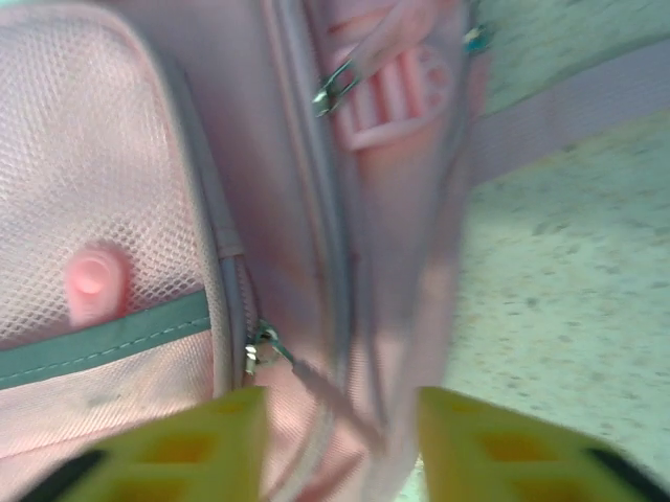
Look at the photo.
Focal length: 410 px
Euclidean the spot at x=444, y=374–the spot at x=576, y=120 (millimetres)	124
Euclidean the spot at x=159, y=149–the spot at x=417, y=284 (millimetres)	110
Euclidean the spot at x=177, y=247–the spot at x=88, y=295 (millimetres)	26
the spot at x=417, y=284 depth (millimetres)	171
